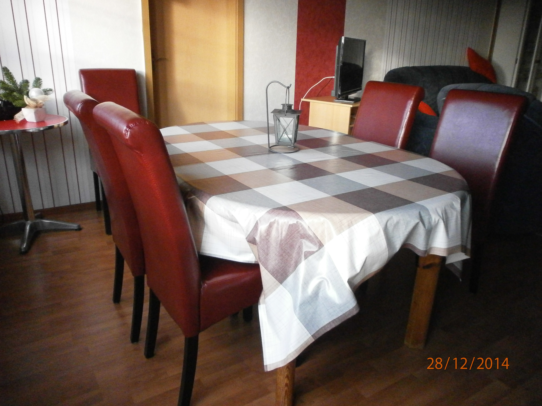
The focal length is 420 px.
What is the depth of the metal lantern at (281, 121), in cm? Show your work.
Endpoints: (282, 83), (284, 153)
True size ≈ 31.5 cm
Size in pixels = √((284 - 282)² + (153 - 83)²) = 70 px
Distance = focal length · true size / size in pixels = 420 · 31.5 / 70 = 189.0 cm
